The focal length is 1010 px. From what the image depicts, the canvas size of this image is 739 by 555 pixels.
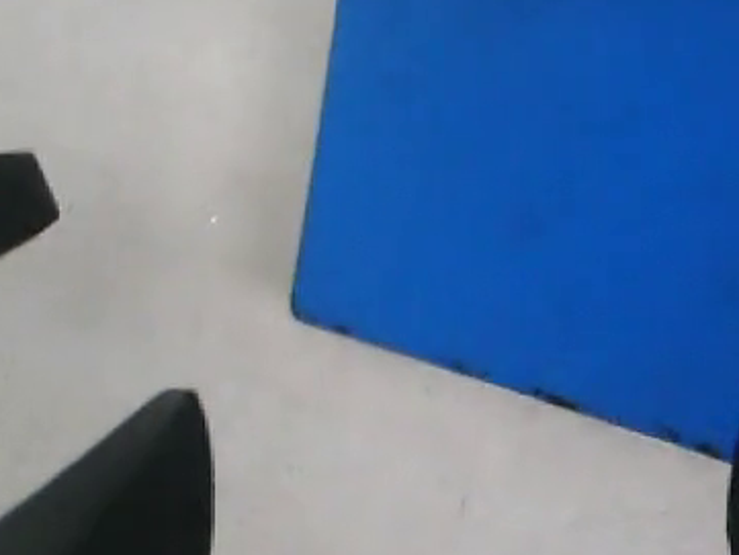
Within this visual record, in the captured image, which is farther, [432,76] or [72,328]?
[72,328]

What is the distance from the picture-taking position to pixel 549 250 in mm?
232

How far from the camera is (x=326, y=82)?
0.276m

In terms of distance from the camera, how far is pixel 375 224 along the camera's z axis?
0.265 metres

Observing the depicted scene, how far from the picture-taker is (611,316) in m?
0.222

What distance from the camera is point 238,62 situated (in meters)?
0.327

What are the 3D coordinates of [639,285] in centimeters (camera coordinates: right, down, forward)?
(5.9, 0.2, 21.8)

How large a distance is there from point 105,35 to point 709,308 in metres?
0.253

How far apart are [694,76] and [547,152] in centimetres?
3.9

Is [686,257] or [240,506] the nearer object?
[686,257]

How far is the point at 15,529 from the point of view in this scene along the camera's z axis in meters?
0.091

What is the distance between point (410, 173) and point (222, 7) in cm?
11.4

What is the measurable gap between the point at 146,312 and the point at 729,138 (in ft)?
0.705

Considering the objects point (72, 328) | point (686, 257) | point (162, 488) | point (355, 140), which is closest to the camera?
point (162, 488)

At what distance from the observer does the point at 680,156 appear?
210mm

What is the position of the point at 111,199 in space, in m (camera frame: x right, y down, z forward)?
(-0.090, -0.028, 0.367)

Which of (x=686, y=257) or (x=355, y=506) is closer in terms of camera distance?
(x=686, y=257)

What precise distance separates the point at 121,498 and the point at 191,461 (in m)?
0.018

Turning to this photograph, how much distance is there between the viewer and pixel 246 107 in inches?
12.73

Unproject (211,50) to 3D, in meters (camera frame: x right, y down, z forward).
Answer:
(-0.052, -0.075, 0.335)

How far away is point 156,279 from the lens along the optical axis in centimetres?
35.0

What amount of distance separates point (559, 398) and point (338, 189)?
84 millimetres

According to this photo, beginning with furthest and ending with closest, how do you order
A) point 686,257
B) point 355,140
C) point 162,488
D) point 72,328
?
1. point 72,328
2. point 355,140
3. point 686,257
4. point 162,488
